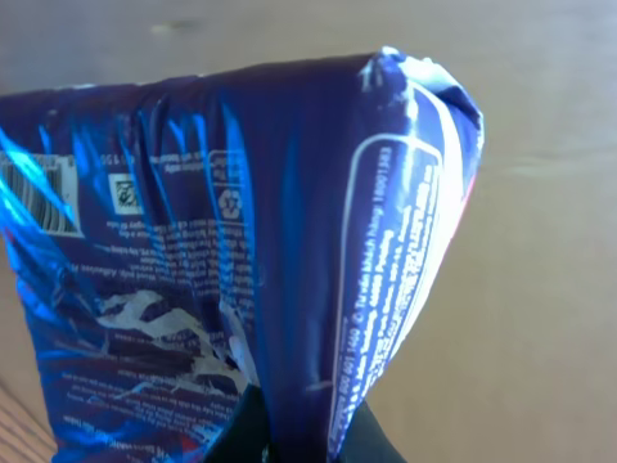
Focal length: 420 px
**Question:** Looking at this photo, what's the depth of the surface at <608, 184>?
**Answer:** About 0.297 metres.

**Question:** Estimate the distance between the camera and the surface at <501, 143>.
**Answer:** About 0.278 metres.

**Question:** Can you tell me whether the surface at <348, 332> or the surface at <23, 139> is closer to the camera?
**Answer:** The surface at <348, 332>.

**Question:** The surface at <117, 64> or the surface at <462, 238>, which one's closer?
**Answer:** The surface at <117, 64>.

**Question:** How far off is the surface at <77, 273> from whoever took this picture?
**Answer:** About 0.106 metres.

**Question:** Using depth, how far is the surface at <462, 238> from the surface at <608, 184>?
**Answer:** About 0.109 metres.

